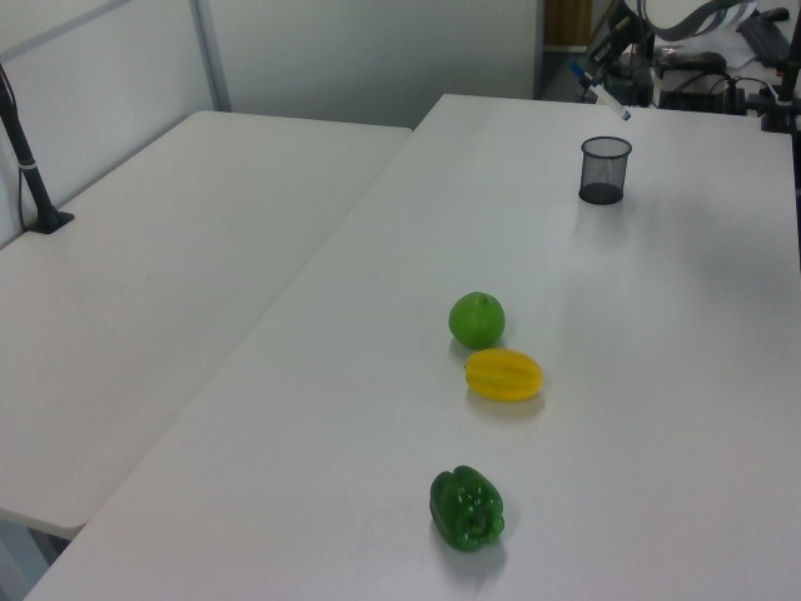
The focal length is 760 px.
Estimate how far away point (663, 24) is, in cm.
105.0
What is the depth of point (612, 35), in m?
1.239
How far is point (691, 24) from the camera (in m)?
1.031
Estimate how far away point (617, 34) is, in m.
1.231
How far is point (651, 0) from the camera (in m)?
1.052
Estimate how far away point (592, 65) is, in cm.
127.6
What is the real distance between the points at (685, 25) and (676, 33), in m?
0.017
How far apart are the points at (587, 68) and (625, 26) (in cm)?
10.3
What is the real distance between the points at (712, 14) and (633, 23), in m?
0.205
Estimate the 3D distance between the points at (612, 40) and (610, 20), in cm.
3.2
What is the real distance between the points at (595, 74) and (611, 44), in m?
0.059
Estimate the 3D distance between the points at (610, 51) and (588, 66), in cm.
5.4
